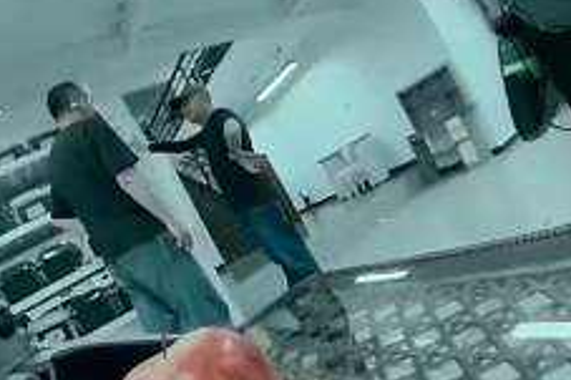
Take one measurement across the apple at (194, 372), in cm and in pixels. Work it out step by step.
True size ≈ 6.7 cm
Opposite edges: (132, 372), (277, 372)
Apparent size = 277 - 132 = 145 px
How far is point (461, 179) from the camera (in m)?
4.13
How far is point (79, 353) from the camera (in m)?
0.20
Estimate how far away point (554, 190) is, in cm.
227.0
